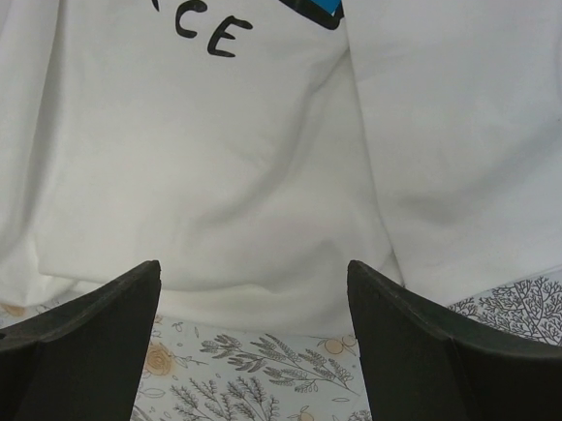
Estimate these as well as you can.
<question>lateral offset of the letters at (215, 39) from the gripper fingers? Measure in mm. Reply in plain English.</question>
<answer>Looks like 24 mm to the left.</answer>
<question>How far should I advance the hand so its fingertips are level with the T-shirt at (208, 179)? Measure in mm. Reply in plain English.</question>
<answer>Something like 98 mm.</answer>
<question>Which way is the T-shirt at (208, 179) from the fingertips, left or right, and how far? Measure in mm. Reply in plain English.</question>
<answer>From here, 30 mm to the left.</answer>
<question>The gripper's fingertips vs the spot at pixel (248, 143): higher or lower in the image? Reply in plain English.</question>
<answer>In the image, the gripper's fingertips appear lower than the spot at pixel (248, 143).</answer>
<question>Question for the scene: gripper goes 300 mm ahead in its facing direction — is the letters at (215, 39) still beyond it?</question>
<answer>No</answer>
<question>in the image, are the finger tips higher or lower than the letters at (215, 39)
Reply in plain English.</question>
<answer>The finger tips are lower in the image.</answer>
